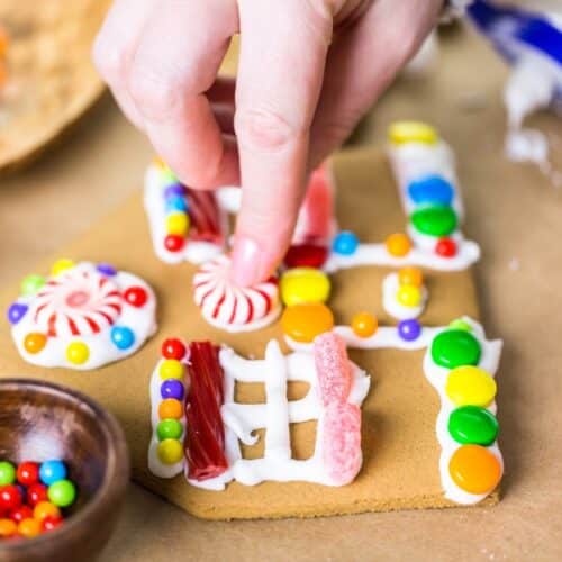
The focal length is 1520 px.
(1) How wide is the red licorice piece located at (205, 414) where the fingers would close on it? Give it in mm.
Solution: roughly 8 mm
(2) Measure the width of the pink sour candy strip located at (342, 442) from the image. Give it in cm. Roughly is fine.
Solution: roughly 1 cm
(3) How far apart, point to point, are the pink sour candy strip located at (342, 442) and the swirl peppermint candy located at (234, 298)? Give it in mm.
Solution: roughly 62 mm
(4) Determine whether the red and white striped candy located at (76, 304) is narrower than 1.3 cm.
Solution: no
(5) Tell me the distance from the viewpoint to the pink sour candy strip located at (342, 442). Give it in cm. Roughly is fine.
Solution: roughly 37 cm
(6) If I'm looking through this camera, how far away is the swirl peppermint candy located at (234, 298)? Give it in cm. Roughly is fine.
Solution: roughly 41 cm
